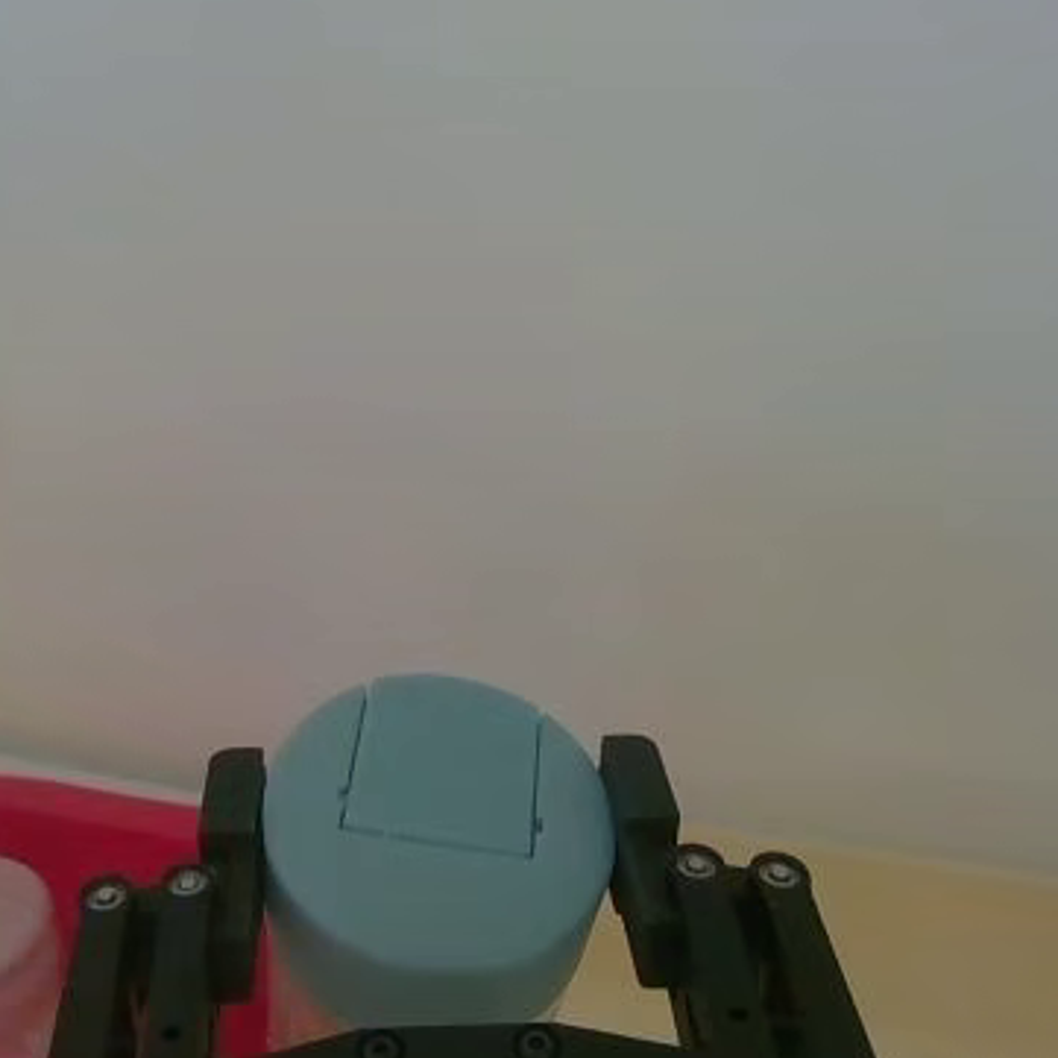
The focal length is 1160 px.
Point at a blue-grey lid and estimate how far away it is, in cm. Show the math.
Position in the image: (429, 845)
Opposite edges: (268, 855), (611, 842)
Apparent span = √((611 - 268)² + (855 - 842)²) = 343 px
Actual span ≈ 4.5 cm
Distance from the camera = focal length · actual span / apparent span = 1160 · 4.5 / 343 = 15.2 cm
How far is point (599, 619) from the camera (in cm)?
41.3
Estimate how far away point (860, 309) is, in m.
0.338
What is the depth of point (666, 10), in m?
0.311
